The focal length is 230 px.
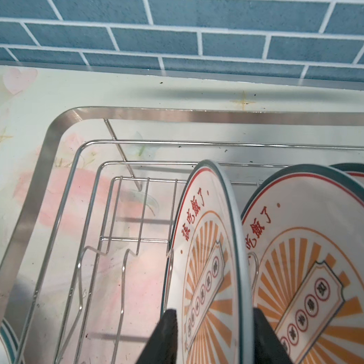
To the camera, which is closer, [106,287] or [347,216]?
[347,216]

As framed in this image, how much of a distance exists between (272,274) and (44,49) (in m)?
0.45

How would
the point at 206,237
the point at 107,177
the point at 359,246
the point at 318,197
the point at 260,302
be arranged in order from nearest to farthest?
1. the point at 359,246
2. the point at 318,197
3. the point at 206,237
4. the point at 260,302
5. the point at 107,177

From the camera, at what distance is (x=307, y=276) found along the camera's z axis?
0.428 feet

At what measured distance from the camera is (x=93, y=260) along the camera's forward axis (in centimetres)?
26.9

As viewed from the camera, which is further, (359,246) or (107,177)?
(107,177)

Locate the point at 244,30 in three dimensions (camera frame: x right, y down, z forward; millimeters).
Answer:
(82, -184, 300)

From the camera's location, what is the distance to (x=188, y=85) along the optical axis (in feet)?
1.12

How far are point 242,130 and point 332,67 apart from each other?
16.3 cm

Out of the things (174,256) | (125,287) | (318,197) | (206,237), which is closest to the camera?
(318,197)

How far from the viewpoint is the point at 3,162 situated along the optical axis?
0.33m

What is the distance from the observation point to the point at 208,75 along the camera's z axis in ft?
1.17

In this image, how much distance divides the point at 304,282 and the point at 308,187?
54 mm

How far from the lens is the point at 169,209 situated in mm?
277

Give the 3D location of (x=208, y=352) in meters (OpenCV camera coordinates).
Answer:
(0.014, 0.087, 0.125)

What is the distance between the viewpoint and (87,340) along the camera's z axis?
240 mm

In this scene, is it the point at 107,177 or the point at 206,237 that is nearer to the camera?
the point at 206,237

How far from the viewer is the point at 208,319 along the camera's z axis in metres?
0.13

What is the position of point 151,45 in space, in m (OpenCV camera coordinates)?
(-0.043, -0.185, 0.351)

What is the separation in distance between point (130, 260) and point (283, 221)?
17.5 cm

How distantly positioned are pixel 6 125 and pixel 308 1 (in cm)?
41.5

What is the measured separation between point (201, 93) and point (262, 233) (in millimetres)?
226

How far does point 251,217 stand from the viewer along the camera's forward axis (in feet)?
0.62
